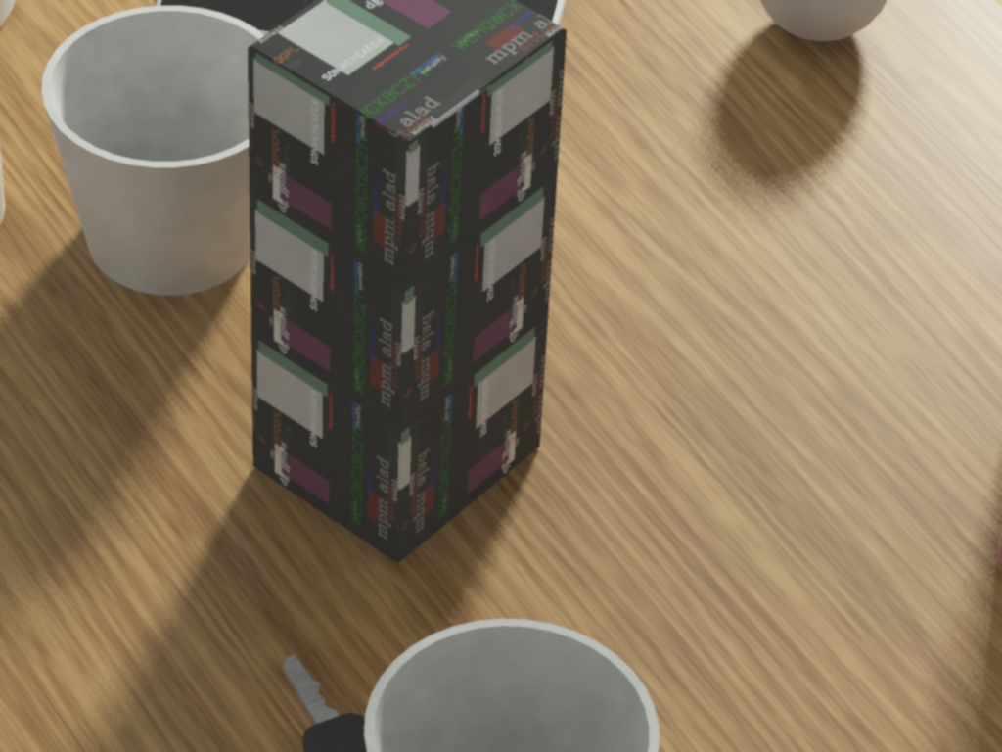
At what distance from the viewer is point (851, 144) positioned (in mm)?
1463

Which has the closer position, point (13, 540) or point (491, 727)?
point (491, 727)

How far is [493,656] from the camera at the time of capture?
1.18m

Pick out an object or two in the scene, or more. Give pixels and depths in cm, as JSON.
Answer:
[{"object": "cup", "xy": [157, 114], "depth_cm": 141.1}]

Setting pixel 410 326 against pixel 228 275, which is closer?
pixel 410 326

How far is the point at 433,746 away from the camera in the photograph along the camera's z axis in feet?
3.90

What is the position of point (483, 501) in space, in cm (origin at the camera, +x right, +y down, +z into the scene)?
(-0.6, 4.4, 132.0)

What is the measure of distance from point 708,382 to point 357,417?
0.16 metres

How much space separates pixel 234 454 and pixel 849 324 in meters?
0.24

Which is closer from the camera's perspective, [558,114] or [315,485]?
[558,114]

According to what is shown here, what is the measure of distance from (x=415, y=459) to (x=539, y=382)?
0.221 ft

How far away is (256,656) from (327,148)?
0.608ft

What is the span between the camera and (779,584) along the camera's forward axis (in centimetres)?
129.7

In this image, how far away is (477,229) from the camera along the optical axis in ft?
4.01

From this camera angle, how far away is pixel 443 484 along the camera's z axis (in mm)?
1294

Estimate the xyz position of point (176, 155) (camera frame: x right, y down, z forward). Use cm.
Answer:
(-12.4, -8.4, 142.2)

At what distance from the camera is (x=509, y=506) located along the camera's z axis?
4.326ft

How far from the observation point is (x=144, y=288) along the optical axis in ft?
4.55
